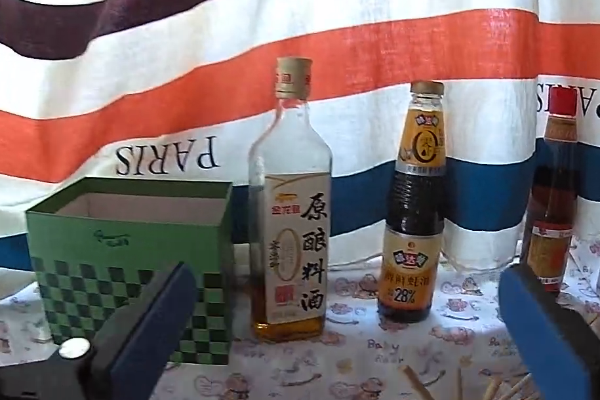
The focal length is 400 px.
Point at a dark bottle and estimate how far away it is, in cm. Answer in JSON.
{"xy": [409, 248], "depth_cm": 38.0}
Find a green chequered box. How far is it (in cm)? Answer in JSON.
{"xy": [100, 237], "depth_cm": 26.5}
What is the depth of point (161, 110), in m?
0.378
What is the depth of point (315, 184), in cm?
33.6
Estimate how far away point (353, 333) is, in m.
0.368
